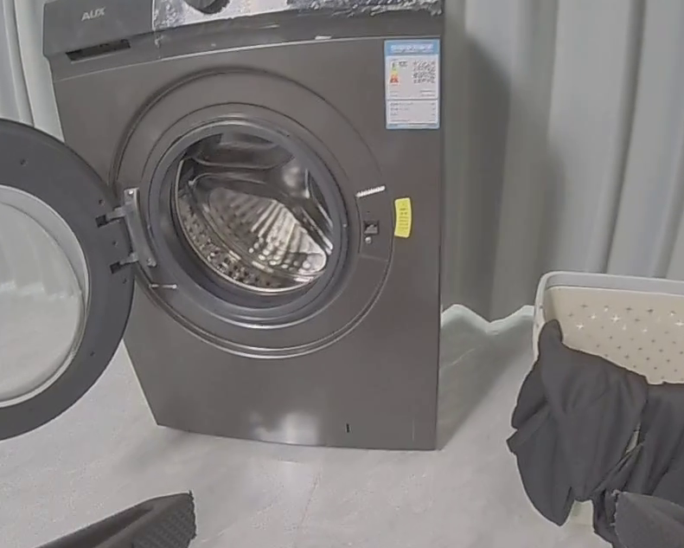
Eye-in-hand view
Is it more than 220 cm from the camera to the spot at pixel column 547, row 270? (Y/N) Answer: N
